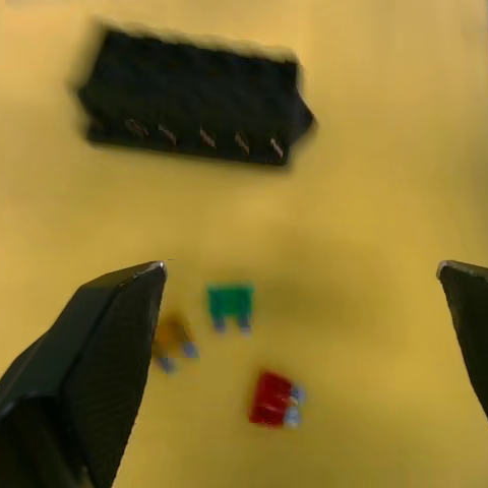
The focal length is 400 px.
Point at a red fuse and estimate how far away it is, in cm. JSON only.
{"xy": [276, 400], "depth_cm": 14.6}
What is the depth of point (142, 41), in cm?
17.5
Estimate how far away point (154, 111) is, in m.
0.167
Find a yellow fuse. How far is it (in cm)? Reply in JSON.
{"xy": [174, 338], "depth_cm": 15.3}
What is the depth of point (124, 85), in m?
0.166
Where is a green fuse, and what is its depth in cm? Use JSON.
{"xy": [229, 304], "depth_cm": 16.2}
